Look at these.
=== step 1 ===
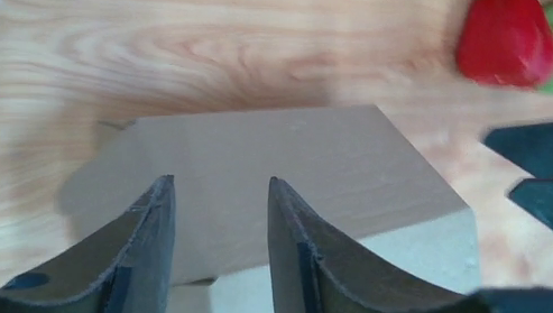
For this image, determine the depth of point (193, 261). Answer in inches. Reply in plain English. About 7.4 inches from the camera.
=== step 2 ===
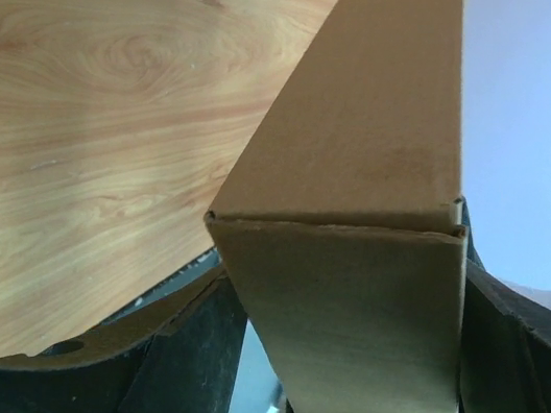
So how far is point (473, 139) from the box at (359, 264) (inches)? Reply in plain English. My estimate is 30.1 inches.
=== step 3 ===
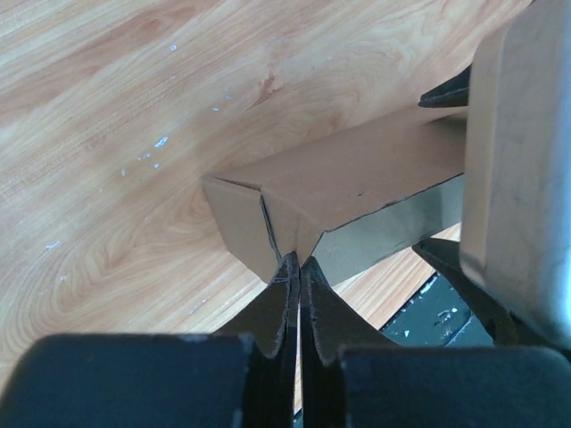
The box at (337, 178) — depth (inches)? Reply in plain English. The box at (337, 178) sits about 6.5 inches away.
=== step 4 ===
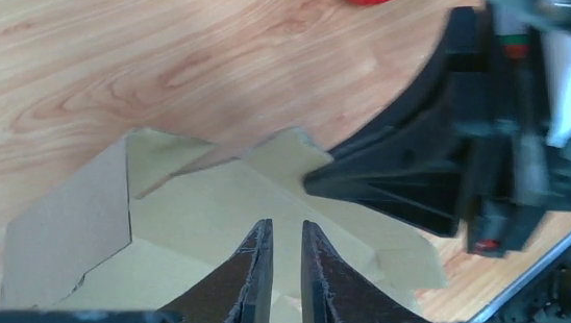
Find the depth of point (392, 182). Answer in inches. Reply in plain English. The depth is 8.1 inches.
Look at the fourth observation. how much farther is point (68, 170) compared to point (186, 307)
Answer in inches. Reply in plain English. By about 10.9 inches.
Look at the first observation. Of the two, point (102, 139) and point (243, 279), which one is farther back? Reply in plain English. It would be point (102, 139).
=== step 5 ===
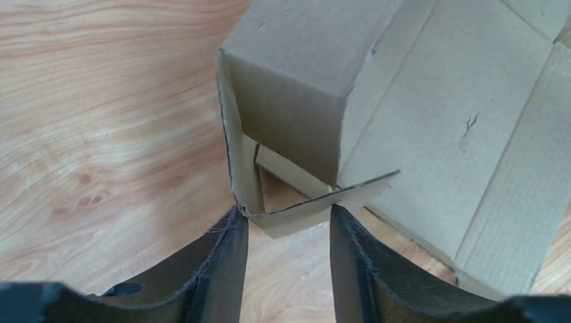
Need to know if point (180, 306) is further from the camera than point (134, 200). No
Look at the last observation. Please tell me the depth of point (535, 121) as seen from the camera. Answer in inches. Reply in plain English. Roughly 10.3 inches from the viewpoint.
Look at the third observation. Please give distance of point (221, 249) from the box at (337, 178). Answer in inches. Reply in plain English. I get 4.3 inches.
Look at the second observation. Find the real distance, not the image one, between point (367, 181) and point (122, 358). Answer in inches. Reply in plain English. 2.0 inches or so.
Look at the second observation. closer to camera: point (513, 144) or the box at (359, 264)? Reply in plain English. The box at (359, 264), by the look of it.
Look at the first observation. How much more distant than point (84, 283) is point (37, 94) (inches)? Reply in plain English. I'd say 6.8 inches.
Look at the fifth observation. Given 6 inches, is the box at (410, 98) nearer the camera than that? No
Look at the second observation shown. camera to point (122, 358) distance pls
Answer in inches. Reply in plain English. Estimated at 2.7 inches.
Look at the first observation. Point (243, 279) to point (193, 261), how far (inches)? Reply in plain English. About 0.8 inches apart.
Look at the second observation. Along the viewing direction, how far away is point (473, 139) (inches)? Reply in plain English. 30.0 inches from the camera.
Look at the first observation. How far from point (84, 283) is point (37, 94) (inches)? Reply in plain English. About 8.1 inches apart.
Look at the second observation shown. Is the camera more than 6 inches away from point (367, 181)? No
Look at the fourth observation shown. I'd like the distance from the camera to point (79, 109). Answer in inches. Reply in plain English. Depth: 14.3 inches.
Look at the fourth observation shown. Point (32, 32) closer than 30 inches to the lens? Yes
